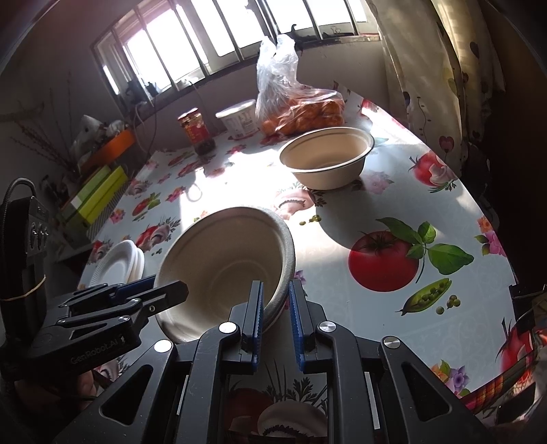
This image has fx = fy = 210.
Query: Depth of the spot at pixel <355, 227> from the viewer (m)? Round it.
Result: roughly 0.21m
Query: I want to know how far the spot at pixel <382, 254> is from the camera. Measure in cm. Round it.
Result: roughly 18cm
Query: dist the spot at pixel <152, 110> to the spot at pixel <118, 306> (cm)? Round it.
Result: roughly 88cm
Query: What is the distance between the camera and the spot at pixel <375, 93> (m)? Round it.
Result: roughly 0.56m
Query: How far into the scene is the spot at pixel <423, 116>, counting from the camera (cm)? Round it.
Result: roughly 36cm
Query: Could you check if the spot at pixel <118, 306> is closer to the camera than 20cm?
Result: yep
